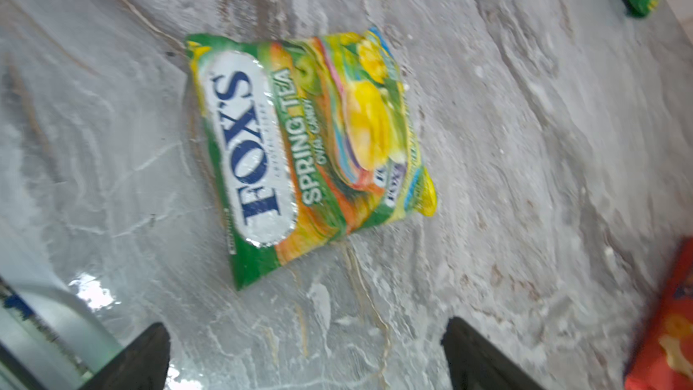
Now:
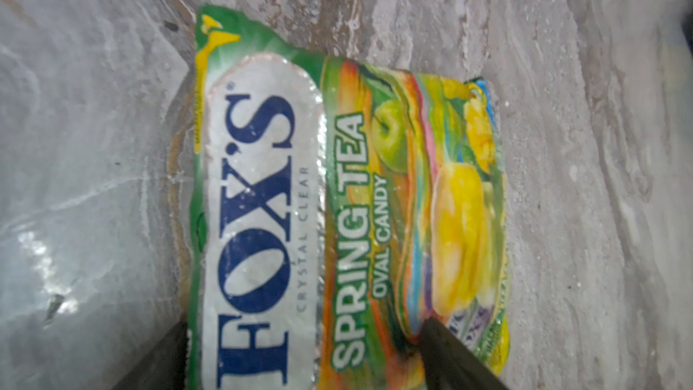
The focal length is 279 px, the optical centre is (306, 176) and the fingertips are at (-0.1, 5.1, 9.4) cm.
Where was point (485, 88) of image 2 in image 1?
[384, 30]
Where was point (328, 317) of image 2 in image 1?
[294, 177]
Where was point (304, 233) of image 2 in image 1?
[269, 137]
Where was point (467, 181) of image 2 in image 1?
[366, 90]
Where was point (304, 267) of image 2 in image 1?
[273, 154]
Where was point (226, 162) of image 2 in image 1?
[220, 112]
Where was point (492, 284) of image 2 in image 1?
[401, 149]
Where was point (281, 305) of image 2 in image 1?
[266, 175]
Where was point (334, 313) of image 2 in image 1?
[296, 174]
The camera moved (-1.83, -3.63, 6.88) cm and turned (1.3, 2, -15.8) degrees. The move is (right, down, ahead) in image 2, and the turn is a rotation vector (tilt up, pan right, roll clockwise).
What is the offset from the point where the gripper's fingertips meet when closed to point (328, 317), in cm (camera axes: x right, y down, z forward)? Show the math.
Match in image 1: (294, 177)
Lens distortion: small
With the camera's turn undone = (294, 177) rotated by (-1.3, -2, 15.8) degrees = (284, 179)
Parallax in y = 179 - 317 = -138 px
Pixels from centre = 179 - 176 = 3 px
Depth = (focal length * move down - pixels from centre * move ahead) / parallax = (279 * (-3.63) - 3 * 6.88) / (-138) = (-1012.77 - 20.64) / (-138) = -1033.41 / (-138) = 7.5 cm
Right of the camera ≈ 0.6 cm
Down from the camera ≈ 3.5 cm
Offset = (right, down, depth) - fingertips = (0.6, 3.5, 7.5) - (-0.1, 5.1, 9.4) = (0.7, -1.6, -1.9) cm
Is that point where the fingertips would close? no
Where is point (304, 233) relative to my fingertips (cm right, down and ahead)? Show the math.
Match in image 1: (269, 137)
Lens distortion: small, but non-square pixels can throw off triangulation
Depth ≈ 7.9 cm
Right of the camera = (x - centre x) * depth / focal length = (304 - 306) * 7.9 / 279 = -0.1 cm
Down from the camera = (y - centre y) * depth / focal length = (233 - 176) * 7.9 / 279 = 1.6 cm
Offset = (right, down, depth) - fingertips = (-0.1, 1.6, 7.9) - (-0.1, 5.1, 9.4) = (0.0, -3.5, -1.5) cm
Is that point where the fingertips would close? no
